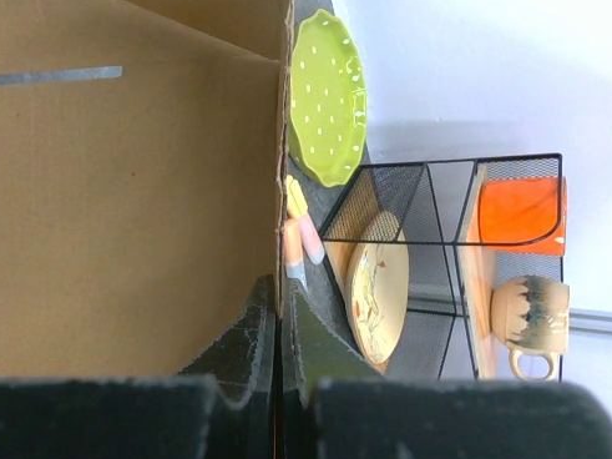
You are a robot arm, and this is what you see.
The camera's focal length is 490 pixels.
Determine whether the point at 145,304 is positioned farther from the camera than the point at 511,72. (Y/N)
N
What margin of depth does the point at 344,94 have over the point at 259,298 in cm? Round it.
around 48 centimetres
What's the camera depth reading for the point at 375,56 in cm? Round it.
around 64 centimetres
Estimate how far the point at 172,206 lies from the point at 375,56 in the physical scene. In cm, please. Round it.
around 53 centimetres
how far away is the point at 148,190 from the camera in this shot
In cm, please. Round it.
around 19 centimetres
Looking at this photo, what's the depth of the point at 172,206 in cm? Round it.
around 18 centimetres
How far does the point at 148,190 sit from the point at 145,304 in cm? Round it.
around 4 centimetres
